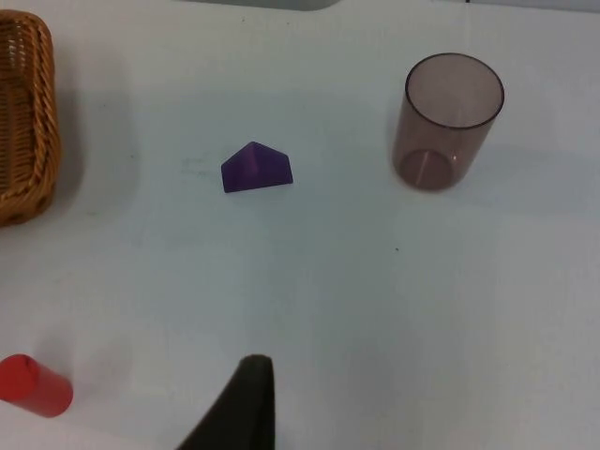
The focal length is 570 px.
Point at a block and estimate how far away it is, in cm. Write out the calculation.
Pixel: (257, 169)
Opposite edges: (221, 170), (289, 160)
Size in the image = sqrt((289 - 221)^2 + (170 - 160)^2) = 69 px
Actual size: about 5.9 cm
Distance from the camera = focal length * actual size / size in the image = 570 * 5.9 / 69 = 48.7 cm
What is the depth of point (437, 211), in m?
0.473
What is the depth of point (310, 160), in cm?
49.8
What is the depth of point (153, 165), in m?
0.496
